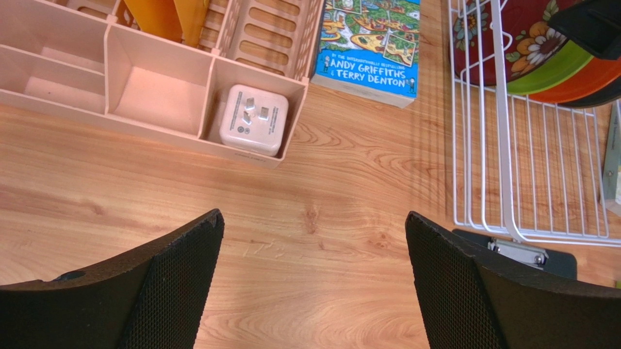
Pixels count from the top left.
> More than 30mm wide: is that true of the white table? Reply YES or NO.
This image doesn't seem to have a white table in it.
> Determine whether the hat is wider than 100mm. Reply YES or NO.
The camera can't see the hat from here.
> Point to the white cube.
254,120
